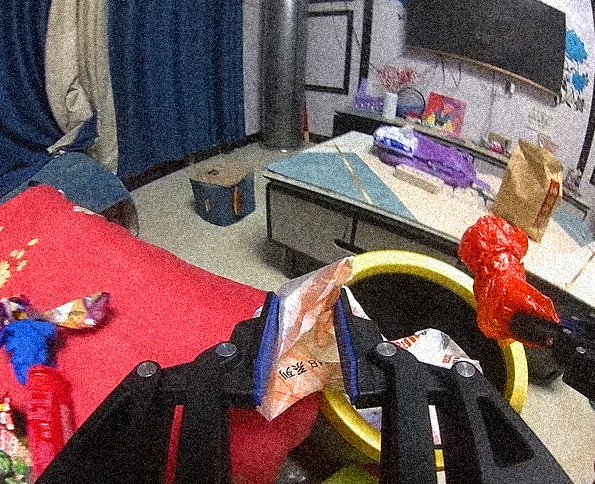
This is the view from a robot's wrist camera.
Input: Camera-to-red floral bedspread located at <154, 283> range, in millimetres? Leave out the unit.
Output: 197
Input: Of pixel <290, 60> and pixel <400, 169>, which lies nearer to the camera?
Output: pixel <400, 169>
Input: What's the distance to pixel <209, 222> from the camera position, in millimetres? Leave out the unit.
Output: 1308
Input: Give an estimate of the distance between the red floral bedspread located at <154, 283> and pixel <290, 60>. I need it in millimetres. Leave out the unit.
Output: 2189
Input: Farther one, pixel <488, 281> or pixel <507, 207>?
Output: pixel <507, 207>
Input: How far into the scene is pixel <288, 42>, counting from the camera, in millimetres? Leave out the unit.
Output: 1674
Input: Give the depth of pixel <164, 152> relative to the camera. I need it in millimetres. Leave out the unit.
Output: 1676
